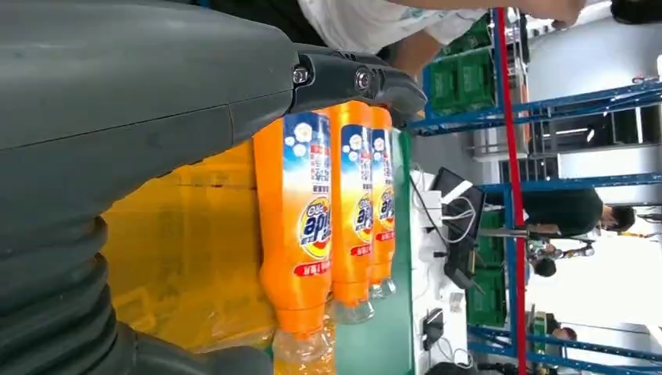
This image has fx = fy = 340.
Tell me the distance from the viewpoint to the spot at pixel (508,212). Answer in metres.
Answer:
1.954 m.
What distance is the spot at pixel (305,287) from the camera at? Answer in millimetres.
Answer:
327 mm.
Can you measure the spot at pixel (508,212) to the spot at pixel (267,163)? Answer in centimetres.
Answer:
196.3 cm.
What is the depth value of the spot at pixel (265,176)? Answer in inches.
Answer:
12.6 in.
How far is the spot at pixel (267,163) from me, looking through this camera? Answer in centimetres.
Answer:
31.8 cm.
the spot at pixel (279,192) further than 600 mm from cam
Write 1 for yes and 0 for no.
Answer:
0
